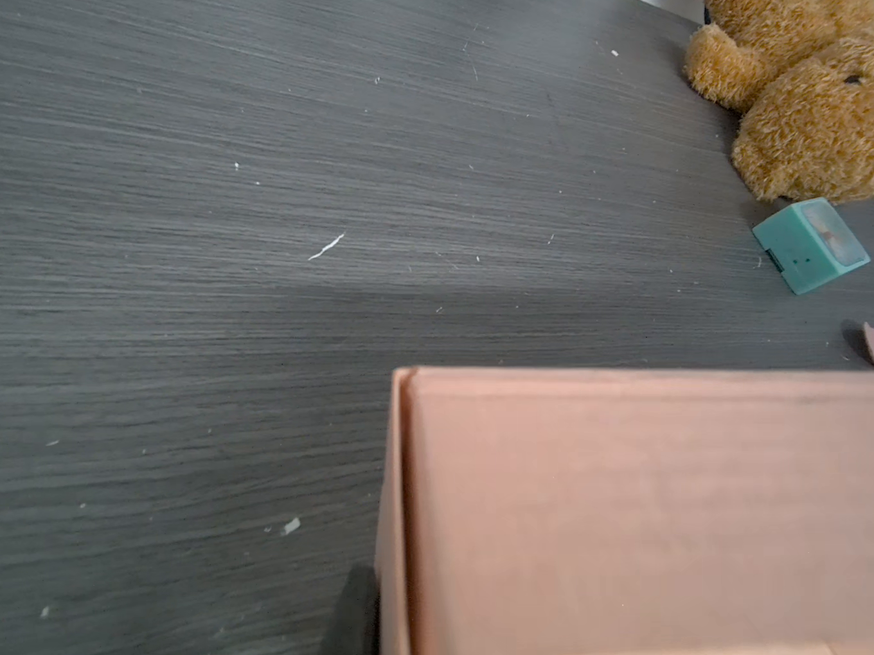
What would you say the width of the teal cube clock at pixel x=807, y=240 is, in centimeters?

approximately 6.3 cm

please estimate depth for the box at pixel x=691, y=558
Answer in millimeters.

approximately 65 mm

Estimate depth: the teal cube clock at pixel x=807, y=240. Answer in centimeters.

approximately 32.3 cm

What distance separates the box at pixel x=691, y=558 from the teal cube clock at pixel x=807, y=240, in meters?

approximately 0.385 m

